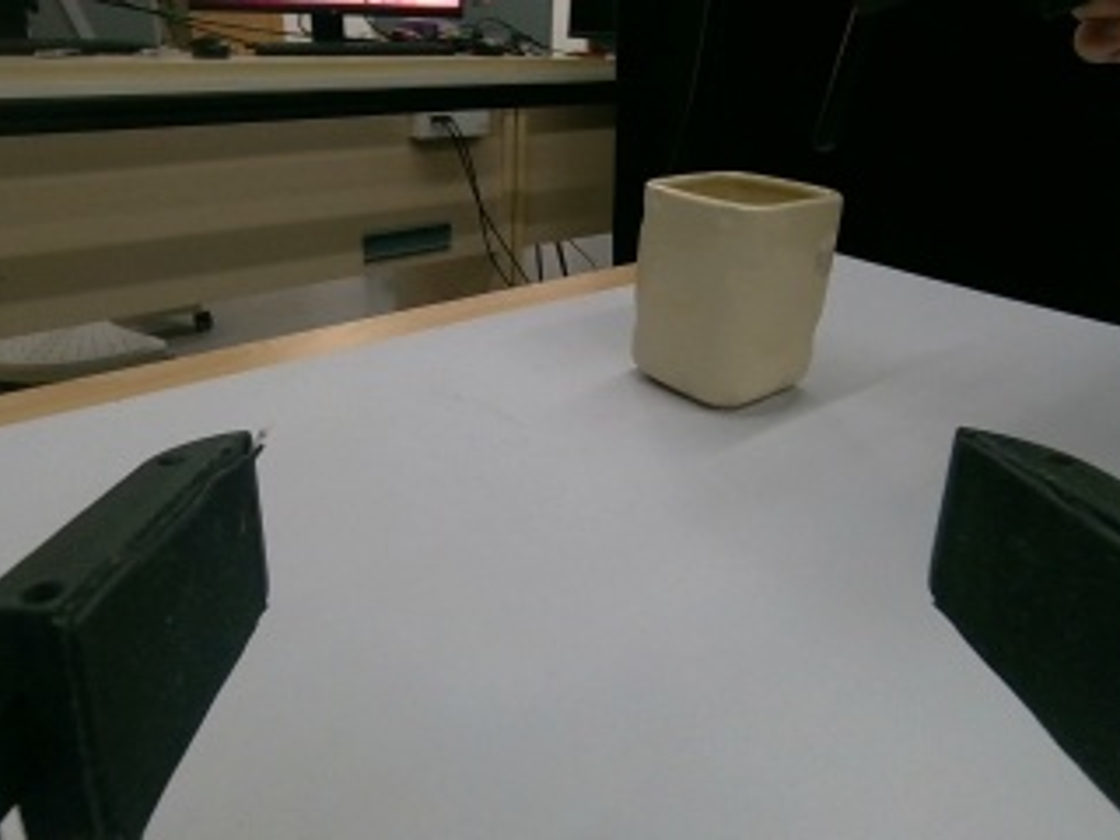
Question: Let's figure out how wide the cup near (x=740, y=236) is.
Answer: 96 mm

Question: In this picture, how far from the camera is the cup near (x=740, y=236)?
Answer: 355 mm

